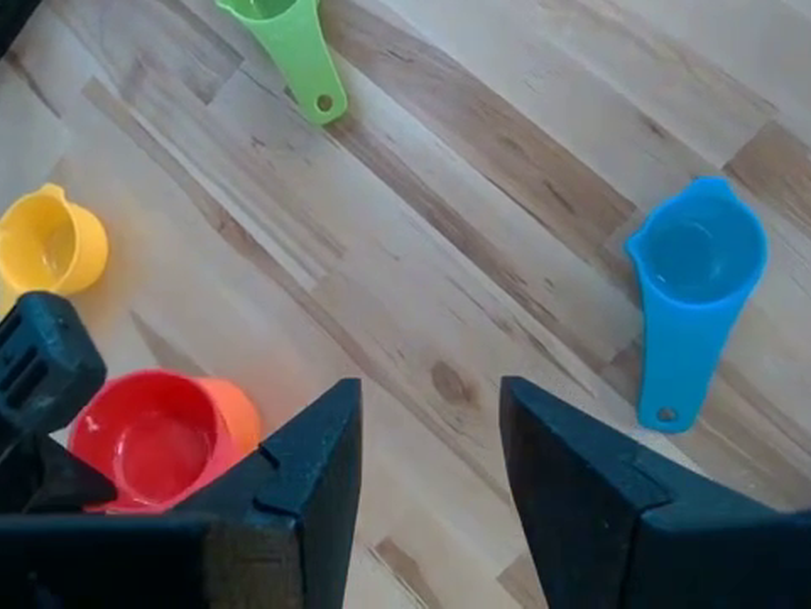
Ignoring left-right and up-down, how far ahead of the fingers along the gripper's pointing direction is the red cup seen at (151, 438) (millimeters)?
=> Roughly 203 millimeters.
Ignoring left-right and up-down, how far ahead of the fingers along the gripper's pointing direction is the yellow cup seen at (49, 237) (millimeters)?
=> Roughly 300 millimeters.
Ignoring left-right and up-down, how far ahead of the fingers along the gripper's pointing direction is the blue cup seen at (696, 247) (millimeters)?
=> Roughly 196 millimeters.
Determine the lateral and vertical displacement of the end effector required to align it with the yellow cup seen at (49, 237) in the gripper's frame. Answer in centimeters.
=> It's 26.2 centimeters to the left and 3.8 centimeters down in the gripper's frame.
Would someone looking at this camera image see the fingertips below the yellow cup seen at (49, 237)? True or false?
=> True.
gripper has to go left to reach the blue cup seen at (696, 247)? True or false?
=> False
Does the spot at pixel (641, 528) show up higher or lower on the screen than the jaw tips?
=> In the image, the spot at pixel (641, 528) appears lower than the jaw tips.
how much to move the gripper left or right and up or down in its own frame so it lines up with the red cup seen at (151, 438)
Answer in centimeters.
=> To center the red cup seen at (151, 438) on the tool axis, the gripper moves 16.3 centimeters to the left and 14.8 centimeters down.
